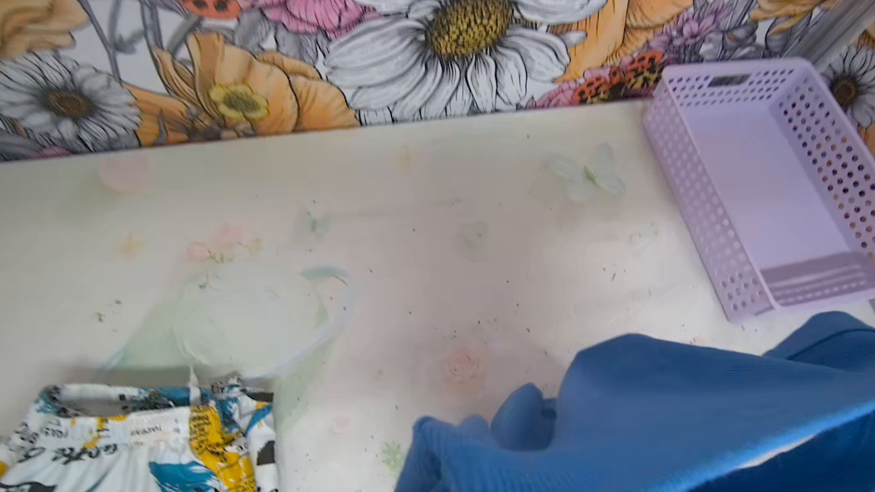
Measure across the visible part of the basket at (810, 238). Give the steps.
Real size: about 27.1 cm
Opposite edges: (687, 226), (865, 147)
Size in the image = sqrt((865 - 687)^2 + (226 - 147)^2) = 195 px
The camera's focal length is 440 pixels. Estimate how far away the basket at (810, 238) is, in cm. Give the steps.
Depth = focal length * real size / size in the image = 440 * 27.1 / 195 = 61.1 cm
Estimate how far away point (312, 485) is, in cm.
41.7
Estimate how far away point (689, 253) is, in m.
0.582
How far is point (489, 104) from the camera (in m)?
0.635
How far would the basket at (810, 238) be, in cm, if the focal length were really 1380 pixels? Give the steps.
Depth = focal length * real size / size in the image = 1380 * 27.1 / 195 = 191.8 cm
